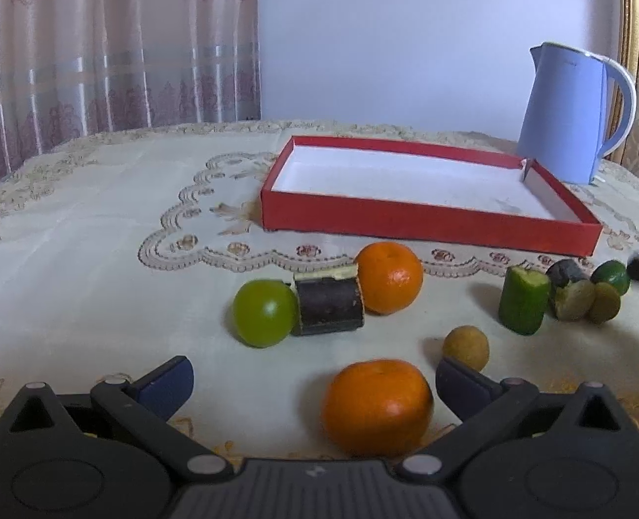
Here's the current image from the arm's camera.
**Question:** I need the actual distance from the surface at (x=422, y=416) to the surface at (x=414, y=152), not the on-screen one. Give it in centimetres. Digits only.
**Answer:** 36.3

**Question:** Looking at this photo, what's the depth of the surface at (x=422, y=416)? Give it in centimetres. Digits only.
**Answer:** 12.1

**Question:** Estimate the extra distance from the camera to the surface at (x=394, y=2) compared with the surface at (x=414, y=152). Give it in centimetres. Digits only.
**Answer:** 51.9

**Question:** How far does the camera sit from the surface at (x=426, y=196)? Give it in centimetres. Digits only.
**Answer:** 36.0

**Question:** Of the two, the surface at (x=453, y=289) and the surface at (x=362, y=106), which one is farther back?
**Answer:** surface at (x=362, y=106)

**Question:** How far is the surface at (x=426, y=196) from the surface at (x=394, y=2)? Give it in centimetres. Digits only.
**Answer:** 95.9

**Question:** Let me know the depth of the surface at (x=285, y=63). Give it in centimetres. Digits only.
**Answer:** 118.4

